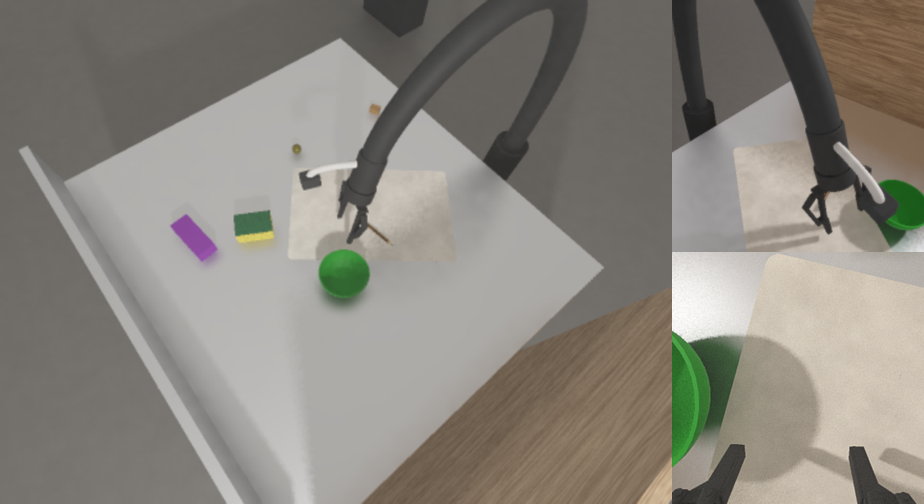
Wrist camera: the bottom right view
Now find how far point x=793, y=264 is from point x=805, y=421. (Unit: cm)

About 12.0 cm, straight-line.

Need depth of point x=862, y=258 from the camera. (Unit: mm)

162 mm or so.

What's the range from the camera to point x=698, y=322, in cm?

About 20.1 cm from the camera.

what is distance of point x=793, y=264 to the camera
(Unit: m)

It's 0.175 m away.

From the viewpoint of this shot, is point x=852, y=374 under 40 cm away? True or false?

true

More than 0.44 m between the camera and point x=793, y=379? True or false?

false

